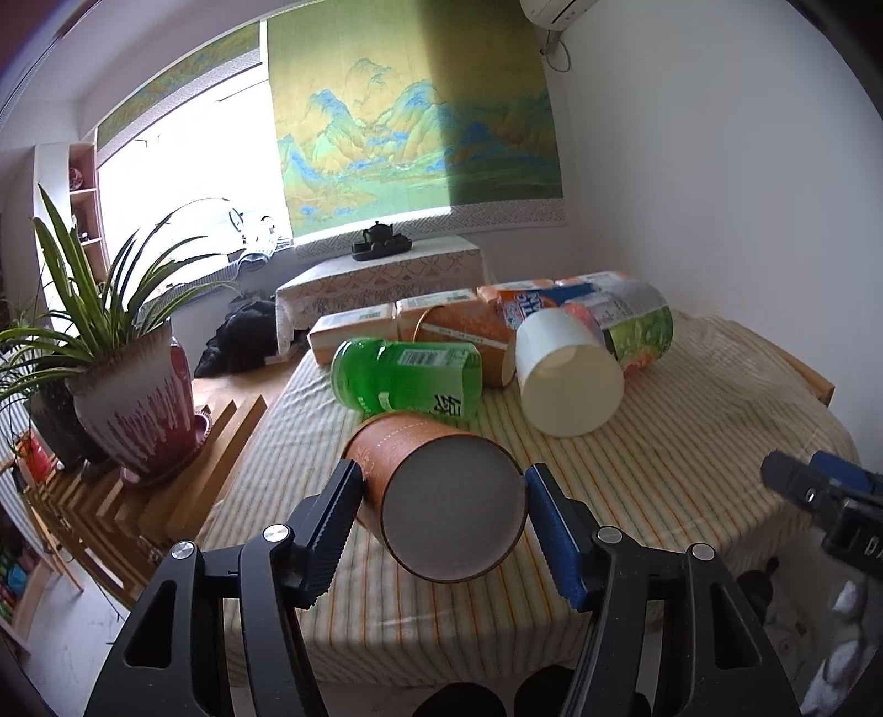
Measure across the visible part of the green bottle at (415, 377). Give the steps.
Real size ≈ 12.4 cm
Opposite edges: (331, 374), (482, 381)
Size in the image = √((482 − 331)² + (381 − 374)²) = 151 px
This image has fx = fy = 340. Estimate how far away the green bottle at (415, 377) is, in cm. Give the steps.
Distance = focal length × real size ÷ size in the image = 340 × 12.4 ÷ 151 = 27.9 cm
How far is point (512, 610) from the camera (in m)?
0.131
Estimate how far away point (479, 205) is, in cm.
159.8
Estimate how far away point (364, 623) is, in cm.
13.2
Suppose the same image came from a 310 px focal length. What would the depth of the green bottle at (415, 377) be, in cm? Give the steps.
Distance = focal length × real size ÷ size in the image = 310 × 12.4 ÷ 151 = 25.5 cm
